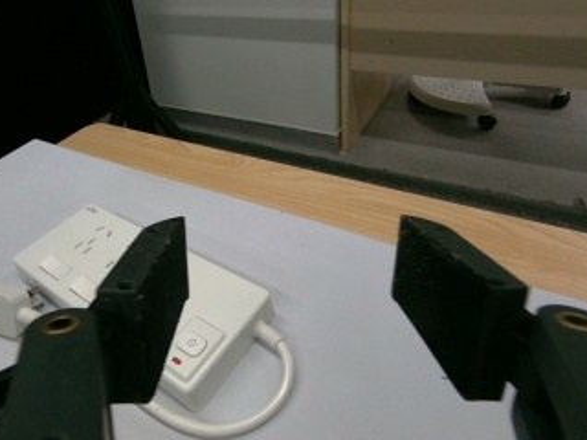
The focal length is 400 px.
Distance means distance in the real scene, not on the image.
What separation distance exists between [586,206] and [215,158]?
1238 mm

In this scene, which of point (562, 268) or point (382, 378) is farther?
point (562, 268)

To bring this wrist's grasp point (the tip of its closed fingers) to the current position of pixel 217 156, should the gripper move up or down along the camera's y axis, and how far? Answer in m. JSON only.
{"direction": "up", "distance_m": 0.087}

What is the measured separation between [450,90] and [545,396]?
68.10 inches

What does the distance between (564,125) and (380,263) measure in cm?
164.4

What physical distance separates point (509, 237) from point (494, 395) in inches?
12.38

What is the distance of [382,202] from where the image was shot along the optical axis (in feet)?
1.328

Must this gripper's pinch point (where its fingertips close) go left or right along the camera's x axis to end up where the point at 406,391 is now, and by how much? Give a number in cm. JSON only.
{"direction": "right", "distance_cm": 6.8}

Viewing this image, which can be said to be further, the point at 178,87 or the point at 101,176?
the point at 178,87

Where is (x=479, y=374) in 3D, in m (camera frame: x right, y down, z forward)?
(0.034, 0.028, 0.076)

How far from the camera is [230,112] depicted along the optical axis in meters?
1.615

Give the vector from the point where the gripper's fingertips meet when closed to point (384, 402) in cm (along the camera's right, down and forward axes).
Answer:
(5.4, 9.8, 12.5)

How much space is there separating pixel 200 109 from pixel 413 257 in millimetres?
1692

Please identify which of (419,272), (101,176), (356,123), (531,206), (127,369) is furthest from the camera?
(356,123)

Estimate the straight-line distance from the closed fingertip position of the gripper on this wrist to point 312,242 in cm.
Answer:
22.7

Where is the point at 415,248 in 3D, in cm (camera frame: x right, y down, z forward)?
(2.8, 0.7, 9.5)

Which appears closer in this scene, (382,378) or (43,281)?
(382,378)

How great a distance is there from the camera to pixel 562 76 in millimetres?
1077

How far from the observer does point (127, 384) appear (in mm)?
69

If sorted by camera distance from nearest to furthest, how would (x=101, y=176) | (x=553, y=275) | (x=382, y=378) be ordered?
(x=382, y=378) → (x=553, y=275) → (x=101, y=176)

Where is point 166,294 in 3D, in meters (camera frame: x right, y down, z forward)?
(-0.027, 0.016, 0.083)

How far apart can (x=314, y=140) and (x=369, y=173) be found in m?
0.254

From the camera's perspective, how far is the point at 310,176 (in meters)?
0.445

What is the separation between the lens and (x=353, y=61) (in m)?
1.287

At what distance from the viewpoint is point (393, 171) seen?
1.451 meters

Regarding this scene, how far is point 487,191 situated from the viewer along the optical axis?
1.311 meters

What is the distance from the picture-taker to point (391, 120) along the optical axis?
1.732 m
